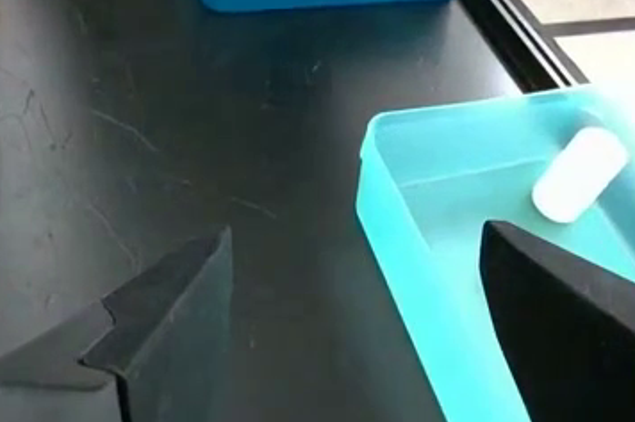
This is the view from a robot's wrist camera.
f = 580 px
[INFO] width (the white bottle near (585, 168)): 0.034 m
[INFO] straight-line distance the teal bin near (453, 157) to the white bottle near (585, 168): 0.079 m
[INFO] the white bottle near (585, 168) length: 0.068 m
